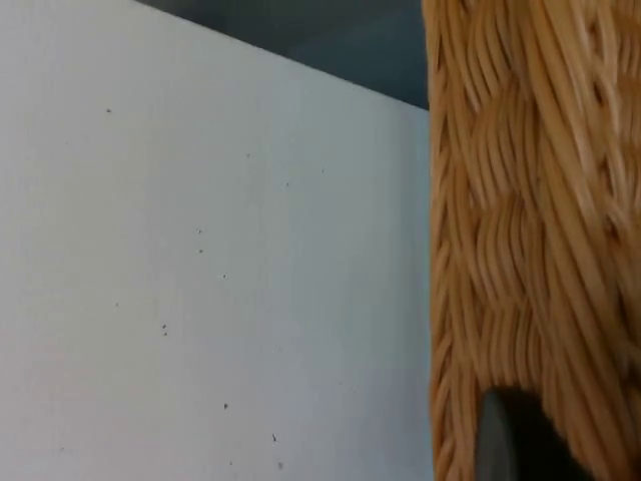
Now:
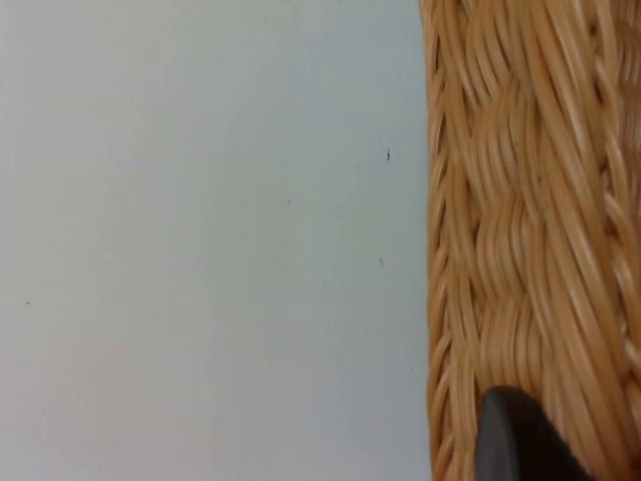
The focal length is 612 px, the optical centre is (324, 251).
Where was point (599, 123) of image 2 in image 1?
moved
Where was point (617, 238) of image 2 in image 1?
moved
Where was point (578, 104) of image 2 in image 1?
moved
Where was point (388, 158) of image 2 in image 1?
out of view
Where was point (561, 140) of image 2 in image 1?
moved
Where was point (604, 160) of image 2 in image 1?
moved
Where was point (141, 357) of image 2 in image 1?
out of view
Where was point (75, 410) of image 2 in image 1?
out of view
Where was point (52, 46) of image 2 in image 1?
out of view
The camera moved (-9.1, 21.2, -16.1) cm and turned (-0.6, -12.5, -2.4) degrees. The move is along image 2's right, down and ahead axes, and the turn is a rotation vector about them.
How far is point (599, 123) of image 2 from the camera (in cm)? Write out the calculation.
Same point in image 1: it moved, so can't triangulate
Estimated depth ≈ 11.4 cm
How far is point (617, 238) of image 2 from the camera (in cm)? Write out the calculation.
Same point in image 1: it moved, so can't triangulate
Estimated depth ≈ 10.9 cm
